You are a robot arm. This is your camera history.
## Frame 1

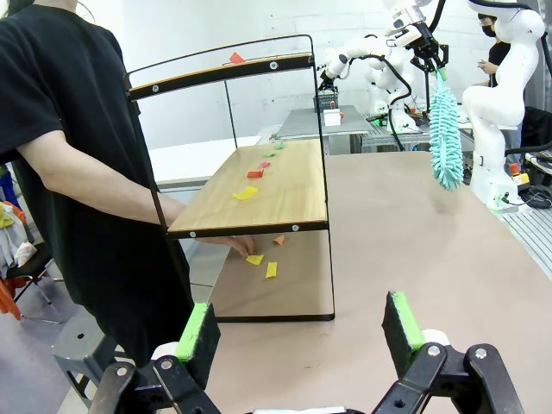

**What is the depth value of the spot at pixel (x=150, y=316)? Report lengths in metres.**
0.632 m

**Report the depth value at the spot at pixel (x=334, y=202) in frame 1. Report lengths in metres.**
0.761 m

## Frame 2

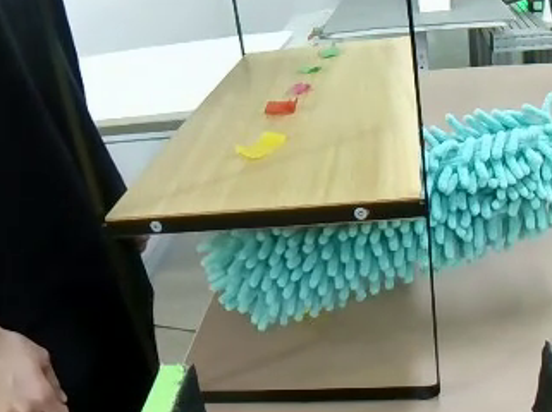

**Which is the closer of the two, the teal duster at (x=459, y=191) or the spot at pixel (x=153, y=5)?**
the teal duster at (x=459, y=191)

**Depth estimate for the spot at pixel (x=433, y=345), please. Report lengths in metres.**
0.426 m

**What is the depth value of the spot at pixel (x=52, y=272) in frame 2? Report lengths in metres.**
0.638 m

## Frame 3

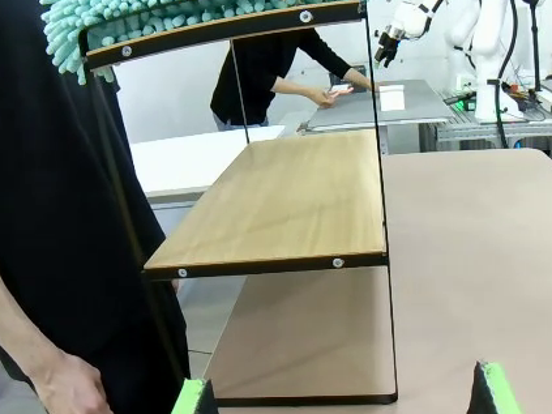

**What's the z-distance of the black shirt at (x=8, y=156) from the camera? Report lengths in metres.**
0.477 m

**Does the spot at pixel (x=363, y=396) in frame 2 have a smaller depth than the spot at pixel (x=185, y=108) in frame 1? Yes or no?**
yes

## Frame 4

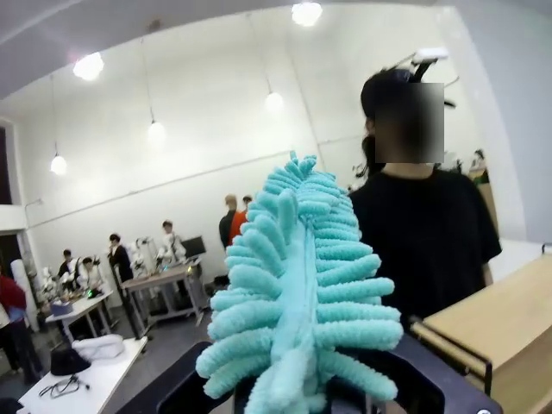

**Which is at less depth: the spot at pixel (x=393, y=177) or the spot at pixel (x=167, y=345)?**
the spot at pixel (x=393, y=177)

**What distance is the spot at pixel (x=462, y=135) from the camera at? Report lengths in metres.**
2.566 m

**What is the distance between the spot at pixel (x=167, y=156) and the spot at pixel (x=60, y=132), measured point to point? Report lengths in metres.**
2.568 m

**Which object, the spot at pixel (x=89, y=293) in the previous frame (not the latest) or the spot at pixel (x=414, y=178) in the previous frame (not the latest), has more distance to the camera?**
the spot at pixel (x=414, y=178) in the previous frame (not the latest)

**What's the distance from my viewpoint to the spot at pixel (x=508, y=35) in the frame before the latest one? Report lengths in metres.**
1.791 m

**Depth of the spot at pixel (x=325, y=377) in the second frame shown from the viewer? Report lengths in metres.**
0.458 m

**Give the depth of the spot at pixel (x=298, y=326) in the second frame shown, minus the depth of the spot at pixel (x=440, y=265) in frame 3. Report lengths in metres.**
-0.096 m

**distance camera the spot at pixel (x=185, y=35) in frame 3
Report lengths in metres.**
0.303 m

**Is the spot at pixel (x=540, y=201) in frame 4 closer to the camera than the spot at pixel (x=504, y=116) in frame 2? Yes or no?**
no

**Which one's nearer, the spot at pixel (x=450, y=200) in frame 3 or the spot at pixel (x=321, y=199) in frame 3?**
the spot at pixel (x=321, y=199) in frame 3

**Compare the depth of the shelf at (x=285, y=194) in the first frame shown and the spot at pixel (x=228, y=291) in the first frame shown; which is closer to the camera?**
the shelf at (x=285, y=194) in the first frame shown

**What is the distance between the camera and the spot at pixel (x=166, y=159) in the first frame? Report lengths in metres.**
1.432 m

